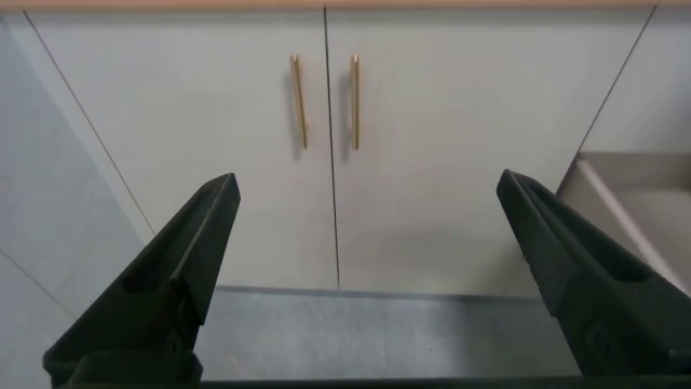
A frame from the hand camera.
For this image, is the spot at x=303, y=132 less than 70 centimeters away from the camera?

Yes

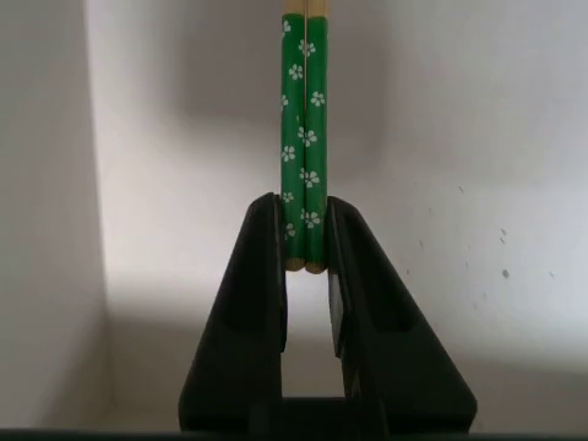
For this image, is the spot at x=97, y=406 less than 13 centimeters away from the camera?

No

